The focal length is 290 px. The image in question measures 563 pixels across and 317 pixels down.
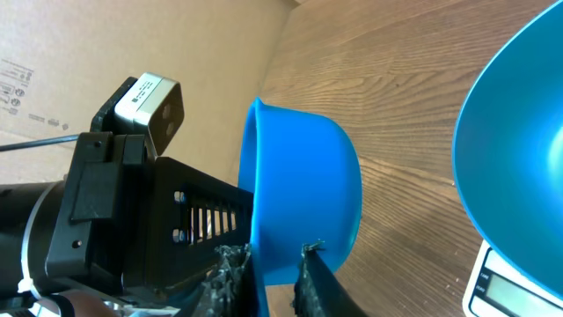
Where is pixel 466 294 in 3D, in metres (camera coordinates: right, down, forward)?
(0.150, 0.110, 0.226)

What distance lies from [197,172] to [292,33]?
717mm

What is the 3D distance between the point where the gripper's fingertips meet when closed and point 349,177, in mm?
46

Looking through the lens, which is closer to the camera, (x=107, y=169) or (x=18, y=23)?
(x=107, y=169)

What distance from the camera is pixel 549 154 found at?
0.185 m

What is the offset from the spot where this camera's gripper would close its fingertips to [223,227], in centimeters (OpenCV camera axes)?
(-3.0, 0.4, 6.2)

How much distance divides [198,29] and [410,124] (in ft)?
2.063

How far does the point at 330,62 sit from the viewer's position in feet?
1.817

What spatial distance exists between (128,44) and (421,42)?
2.148 ft

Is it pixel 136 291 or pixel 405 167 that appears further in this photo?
pixel 405 167

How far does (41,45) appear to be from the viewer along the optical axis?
62.6 cm

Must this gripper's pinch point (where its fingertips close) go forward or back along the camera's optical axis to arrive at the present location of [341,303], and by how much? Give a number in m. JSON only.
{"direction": "back", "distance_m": 0.036}

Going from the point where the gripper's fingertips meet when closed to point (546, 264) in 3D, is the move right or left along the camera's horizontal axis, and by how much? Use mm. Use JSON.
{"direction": "right", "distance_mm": 131}

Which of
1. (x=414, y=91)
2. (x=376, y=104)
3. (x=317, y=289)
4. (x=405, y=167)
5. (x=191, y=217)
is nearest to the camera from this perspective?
(x=317, y=289)

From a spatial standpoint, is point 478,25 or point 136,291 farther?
point 478,25

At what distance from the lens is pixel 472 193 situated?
168mm

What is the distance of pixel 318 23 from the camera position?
0.657m

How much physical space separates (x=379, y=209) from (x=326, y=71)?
1.024 feet

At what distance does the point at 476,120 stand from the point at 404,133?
16.7 centimetres

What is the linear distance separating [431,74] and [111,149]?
0.348 metres

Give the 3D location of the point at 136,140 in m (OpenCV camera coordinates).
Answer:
(-0.067, -0.008, 0.134)

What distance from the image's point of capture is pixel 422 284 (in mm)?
273

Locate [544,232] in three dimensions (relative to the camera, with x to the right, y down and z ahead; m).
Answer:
(0.153, 0.043, 0.163)

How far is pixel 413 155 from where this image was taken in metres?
0.326

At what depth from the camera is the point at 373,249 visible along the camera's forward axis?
0.335m

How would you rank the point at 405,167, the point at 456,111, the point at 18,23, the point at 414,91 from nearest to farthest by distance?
the point at 456,111 → the point at 405,167 → the point at 414,91 → the point at 18,23

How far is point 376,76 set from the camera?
0.425 m
